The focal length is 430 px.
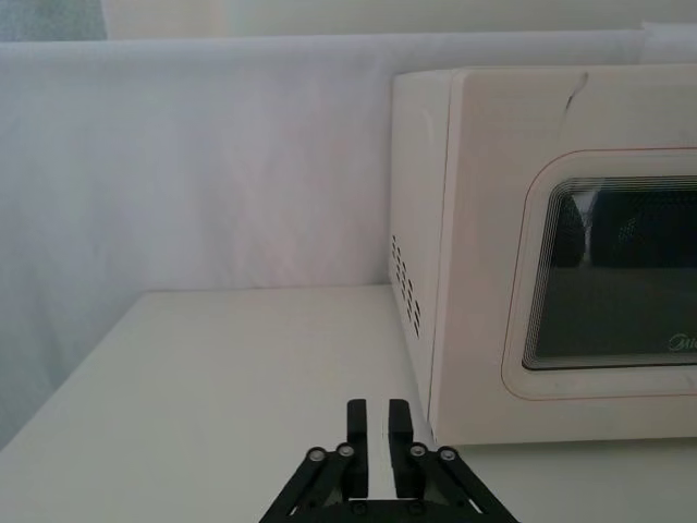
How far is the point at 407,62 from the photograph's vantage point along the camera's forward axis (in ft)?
1.508

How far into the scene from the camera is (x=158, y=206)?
1.696 ft

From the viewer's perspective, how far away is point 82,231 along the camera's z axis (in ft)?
1.724

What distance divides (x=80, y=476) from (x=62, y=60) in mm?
414

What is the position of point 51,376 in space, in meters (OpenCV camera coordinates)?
(-0.428, 0.164, 0.610)

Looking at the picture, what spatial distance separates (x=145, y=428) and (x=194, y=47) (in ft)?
1.230

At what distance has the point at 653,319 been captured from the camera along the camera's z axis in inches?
10.56

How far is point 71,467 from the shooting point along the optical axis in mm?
308

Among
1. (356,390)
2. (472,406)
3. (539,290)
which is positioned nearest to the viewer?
(539,290)

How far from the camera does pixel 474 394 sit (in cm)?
28.1

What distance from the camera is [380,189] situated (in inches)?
20.25

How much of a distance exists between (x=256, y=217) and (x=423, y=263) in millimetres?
278

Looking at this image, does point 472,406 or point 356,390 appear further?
point 356,390

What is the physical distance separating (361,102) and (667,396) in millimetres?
382

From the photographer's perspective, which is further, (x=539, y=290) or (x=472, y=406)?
(x=472, y=406)

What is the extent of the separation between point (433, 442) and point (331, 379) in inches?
4.48

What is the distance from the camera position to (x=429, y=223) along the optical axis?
284 millimetres

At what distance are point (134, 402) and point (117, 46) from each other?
1.192 ft

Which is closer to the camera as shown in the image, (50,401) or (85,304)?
(50,401)

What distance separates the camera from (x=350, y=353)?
42.8 centimetres

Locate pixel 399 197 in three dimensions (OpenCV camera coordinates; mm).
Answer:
(48, -65, 441)

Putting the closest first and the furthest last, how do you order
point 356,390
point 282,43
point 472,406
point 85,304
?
point 472,406 < point 356,390 < point 282,43 < point 85,304

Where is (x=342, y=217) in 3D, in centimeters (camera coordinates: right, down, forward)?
(-1.2, -5.4, 52.8)
